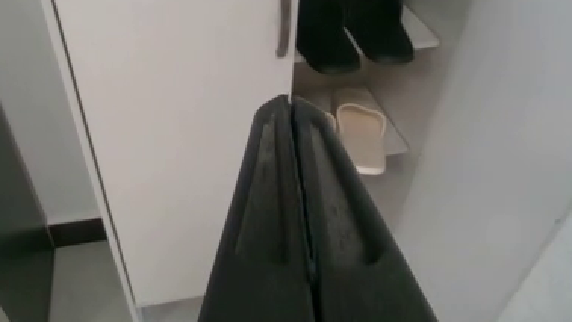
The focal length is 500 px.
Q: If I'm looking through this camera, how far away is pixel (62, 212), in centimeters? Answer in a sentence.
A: Its depth is about 98 centimeters.
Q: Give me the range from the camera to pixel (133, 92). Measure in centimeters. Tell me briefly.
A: Roughly 52 centimeters.
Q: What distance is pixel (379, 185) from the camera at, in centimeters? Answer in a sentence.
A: It's about 92 centimeters away.
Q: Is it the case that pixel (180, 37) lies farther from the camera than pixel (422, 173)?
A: No.
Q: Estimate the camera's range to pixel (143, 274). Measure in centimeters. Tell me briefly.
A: 75 centimeters or so.
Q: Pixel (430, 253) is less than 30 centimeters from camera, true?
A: No.
